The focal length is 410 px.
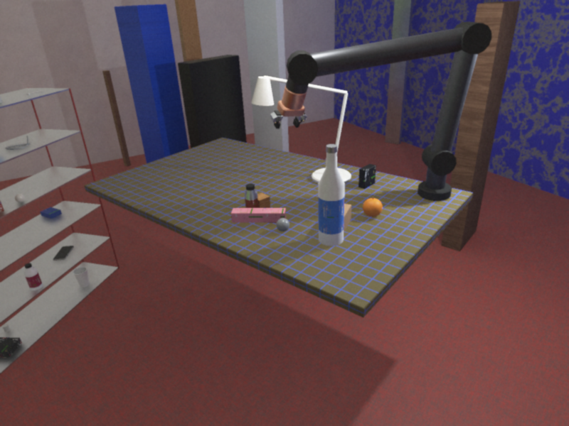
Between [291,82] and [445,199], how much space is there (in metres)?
0.692

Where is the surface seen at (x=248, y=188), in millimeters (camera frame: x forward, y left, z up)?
(1393, 121, 83)

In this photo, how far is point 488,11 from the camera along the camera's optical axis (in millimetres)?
2031

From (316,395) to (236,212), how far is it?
0.877 m

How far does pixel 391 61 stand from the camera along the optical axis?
125.8cm

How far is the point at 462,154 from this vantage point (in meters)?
2.377

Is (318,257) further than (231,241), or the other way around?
(231,241)

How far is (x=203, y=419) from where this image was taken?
164.0 centimetres

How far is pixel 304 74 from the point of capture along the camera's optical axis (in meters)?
1.210

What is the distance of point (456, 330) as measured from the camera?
6.596ft

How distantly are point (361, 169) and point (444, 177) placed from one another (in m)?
0.299

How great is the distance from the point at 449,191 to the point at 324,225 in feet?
1.806

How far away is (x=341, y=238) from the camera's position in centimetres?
124.8

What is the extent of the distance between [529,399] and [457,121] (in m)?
1.162

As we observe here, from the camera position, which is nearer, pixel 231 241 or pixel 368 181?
pixel 231 241

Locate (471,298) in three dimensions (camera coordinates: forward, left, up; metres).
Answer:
(2.215, -1.004, -0.459)

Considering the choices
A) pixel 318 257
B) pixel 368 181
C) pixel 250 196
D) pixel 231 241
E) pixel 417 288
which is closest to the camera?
pixel 318 257

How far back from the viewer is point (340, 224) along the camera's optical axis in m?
1.220

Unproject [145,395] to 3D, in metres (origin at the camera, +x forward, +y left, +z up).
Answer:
(1.751, 0.589, -0.776)

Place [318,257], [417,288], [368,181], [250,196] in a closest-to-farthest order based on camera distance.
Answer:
1. [318,257]
2. [250,196]
3. [368,181]
4. [417,288]

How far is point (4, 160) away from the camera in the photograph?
1817 mm

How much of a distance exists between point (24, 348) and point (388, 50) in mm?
2108
